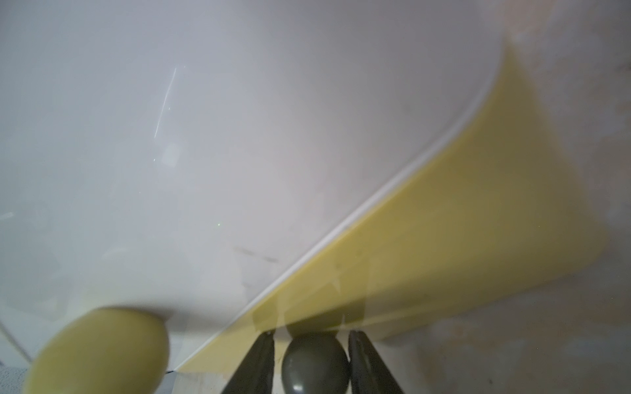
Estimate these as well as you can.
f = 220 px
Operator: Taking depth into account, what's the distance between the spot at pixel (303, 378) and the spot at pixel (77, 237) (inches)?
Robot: roughly 2.9in
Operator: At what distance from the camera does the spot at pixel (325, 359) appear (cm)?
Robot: roughly 7.7cm
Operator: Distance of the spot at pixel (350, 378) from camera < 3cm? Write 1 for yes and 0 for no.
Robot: 0
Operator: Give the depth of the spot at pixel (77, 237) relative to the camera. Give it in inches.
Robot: roughly 1.9in
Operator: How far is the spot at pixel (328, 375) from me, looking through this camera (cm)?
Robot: roughly 7.5cm
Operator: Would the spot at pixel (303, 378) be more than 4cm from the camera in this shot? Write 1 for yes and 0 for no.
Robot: 1
